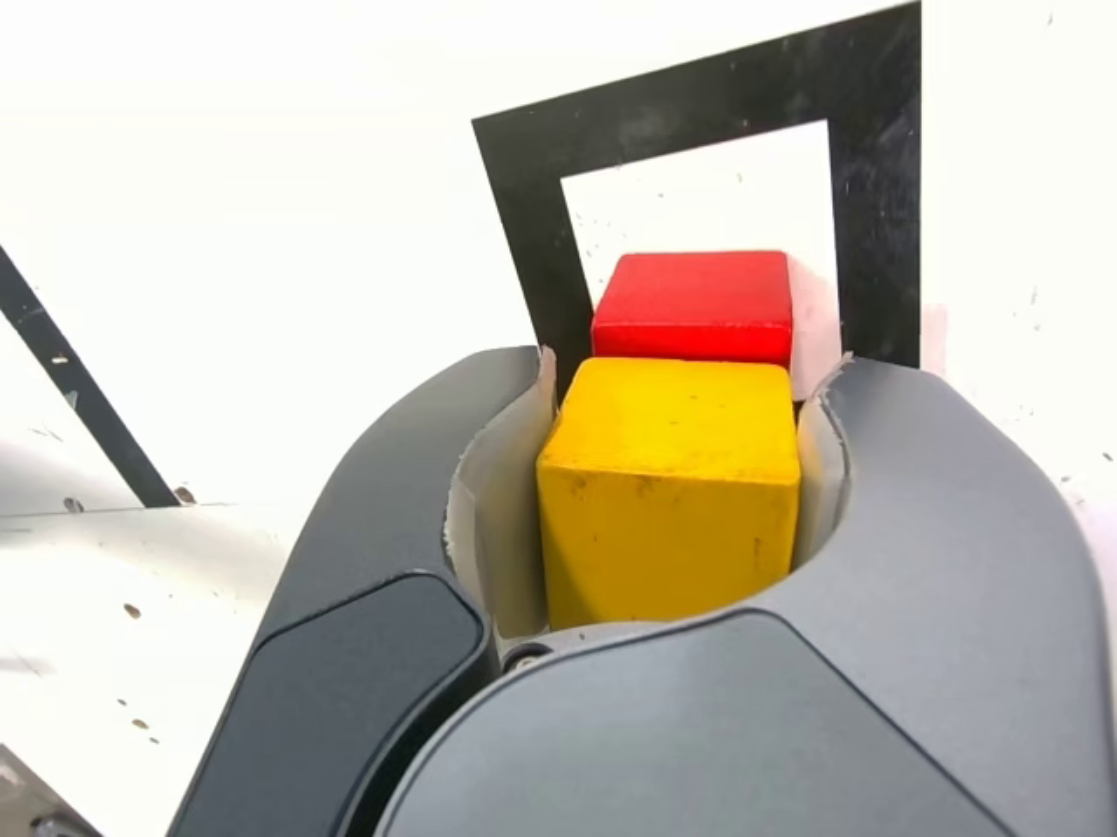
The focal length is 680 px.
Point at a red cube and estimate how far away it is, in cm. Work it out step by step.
Location: (685, 306)
Endpoints: (603, 298), (791, 310)
Size in pixels = sqrt((791 - 603)^2 + (310 - 298)^2) = 188 px
Real size ≈ 3.9 cm
Depth = focal length * real size / size in pixels = 680 * 3.9 / 188 = 14.1 cm
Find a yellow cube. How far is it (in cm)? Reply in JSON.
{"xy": [719, 504], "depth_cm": 10.3}
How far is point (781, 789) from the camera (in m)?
0.050
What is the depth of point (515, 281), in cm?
18.4
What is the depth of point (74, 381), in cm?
24.7
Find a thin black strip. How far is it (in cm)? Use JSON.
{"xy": [25, 313], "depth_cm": 23.4}
